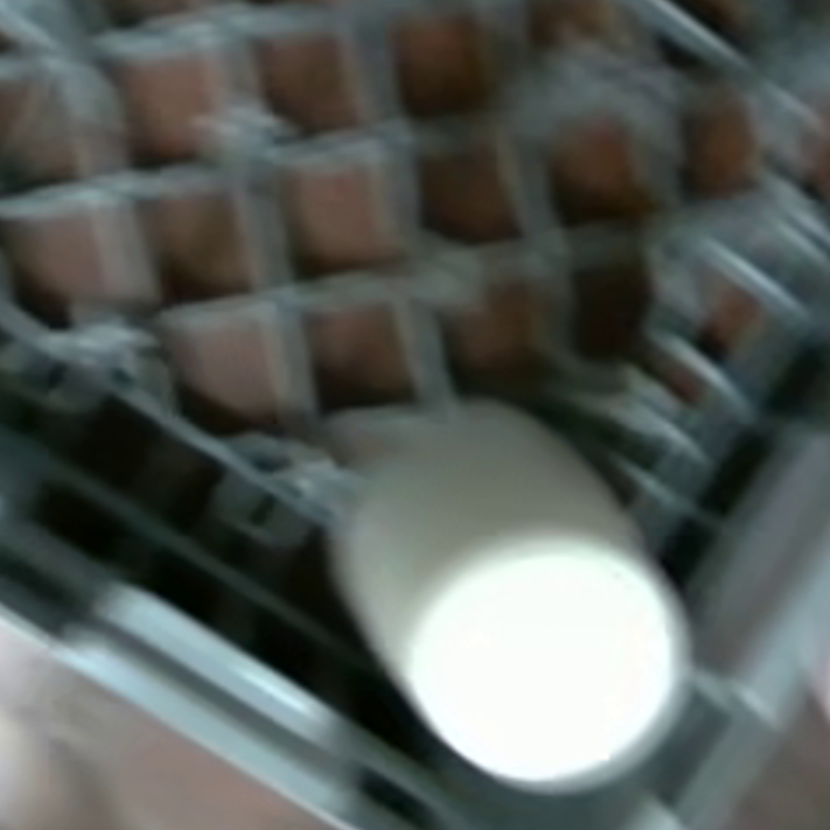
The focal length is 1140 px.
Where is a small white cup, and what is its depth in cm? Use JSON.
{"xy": [506, 593], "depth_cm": 23.4}
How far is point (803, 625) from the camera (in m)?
0.248
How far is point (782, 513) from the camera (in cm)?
27.9
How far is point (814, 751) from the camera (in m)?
0.354
